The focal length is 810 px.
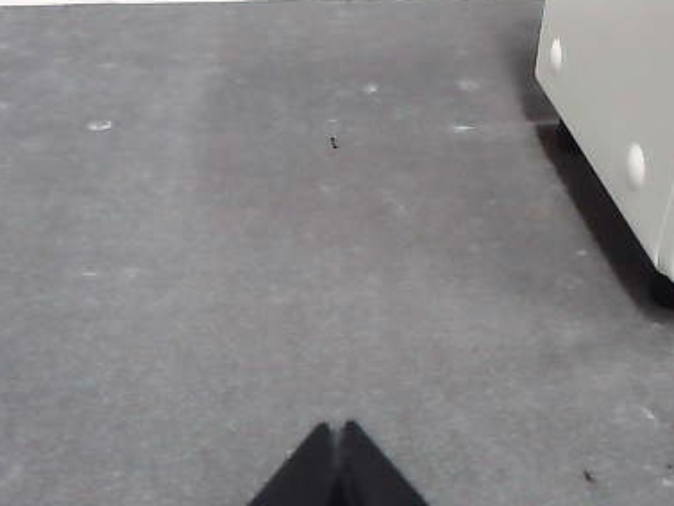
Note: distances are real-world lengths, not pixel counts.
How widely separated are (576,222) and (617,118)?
6.6cm

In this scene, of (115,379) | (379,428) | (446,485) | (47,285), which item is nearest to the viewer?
(446,485)

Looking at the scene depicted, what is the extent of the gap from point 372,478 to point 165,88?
48.2cm

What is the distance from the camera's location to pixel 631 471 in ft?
0.88

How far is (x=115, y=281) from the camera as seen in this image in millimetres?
361

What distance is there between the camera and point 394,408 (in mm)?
294

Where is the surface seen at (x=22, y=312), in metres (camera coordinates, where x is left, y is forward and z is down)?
(0.133, 0.344, 0.025)

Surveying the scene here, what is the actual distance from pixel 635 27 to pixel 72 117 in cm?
33.9

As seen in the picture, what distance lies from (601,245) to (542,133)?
12.2cm

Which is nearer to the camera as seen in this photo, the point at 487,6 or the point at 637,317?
the point at 637,317

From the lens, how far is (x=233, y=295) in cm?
35.1

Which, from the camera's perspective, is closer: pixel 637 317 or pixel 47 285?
pixel 637 317

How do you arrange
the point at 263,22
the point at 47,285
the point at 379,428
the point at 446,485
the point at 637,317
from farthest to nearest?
the point at 263,22 > the point at 47,285 > the point at 637,317 > the point at 379,428 > the point at 446,485

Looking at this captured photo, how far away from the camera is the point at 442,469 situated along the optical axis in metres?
0.27

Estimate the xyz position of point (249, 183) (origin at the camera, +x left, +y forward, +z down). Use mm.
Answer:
(47, 435, -37)

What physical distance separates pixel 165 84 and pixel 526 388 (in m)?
0.35

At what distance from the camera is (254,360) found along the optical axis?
316 mm

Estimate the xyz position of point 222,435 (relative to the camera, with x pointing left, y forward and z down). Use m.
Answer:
(0.040, 0.284, 0.064)

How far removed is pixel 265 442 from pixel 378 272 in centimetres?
11.0

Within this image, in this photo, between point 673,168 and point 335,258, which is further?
point 335,258

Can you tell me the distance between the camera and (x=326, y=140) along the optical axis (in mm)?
478

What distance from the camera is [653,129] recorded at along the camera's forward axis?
12.24 inches

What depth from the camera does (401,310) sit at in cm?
34.2
